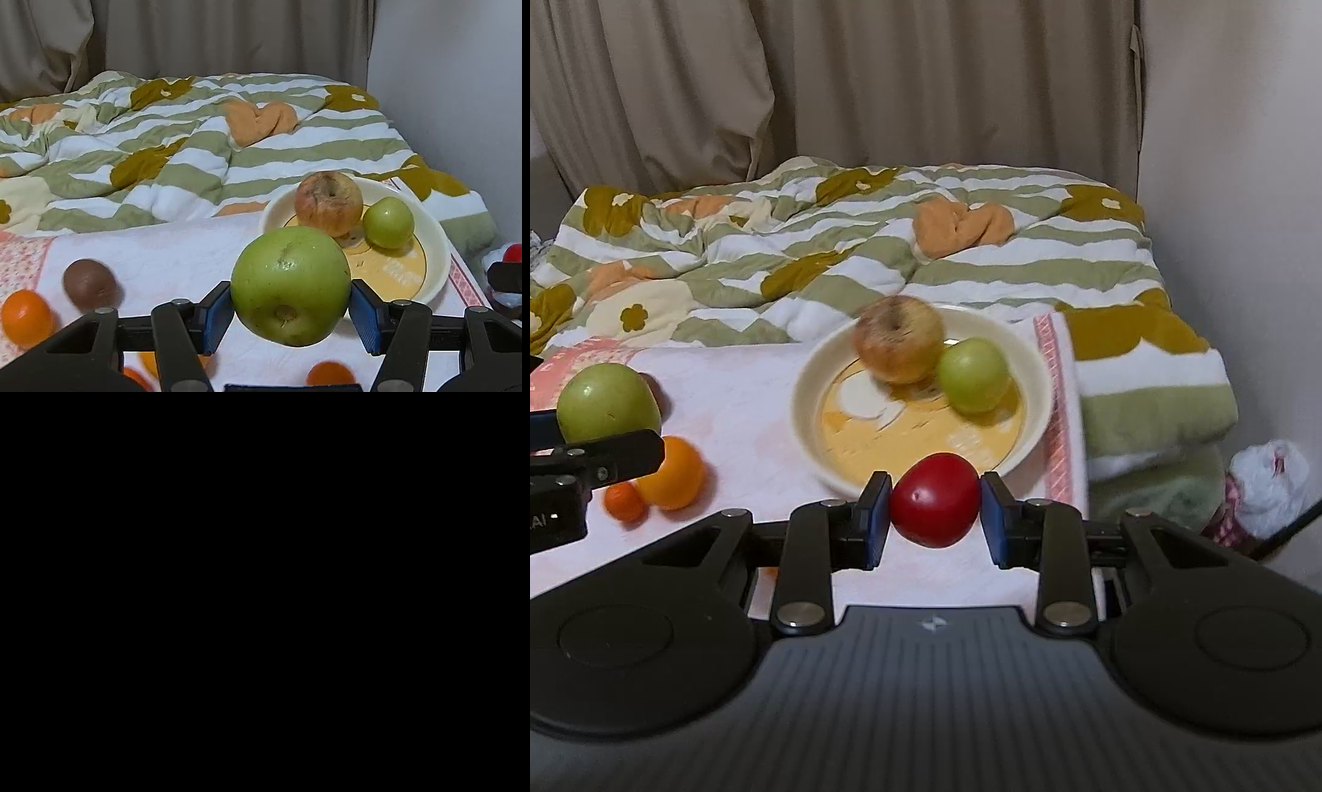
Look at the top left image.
How wide is the small green apple at (387, 221), so I know how far to open the claw in meters? Roughly is fine. Leave out the unit.
0.05
How far do you reckon the striped green quilt at (130, 154) is from the small green apple at (387, 221) in meters? Roughly is fine. Leave out the unit.
0.70
When you look at this picture and think about how far things are from the camera, which would you say is nearer, the brown kiwi at (87, 284) or the pink floral cloth at (181, 253)?
brown kiwi
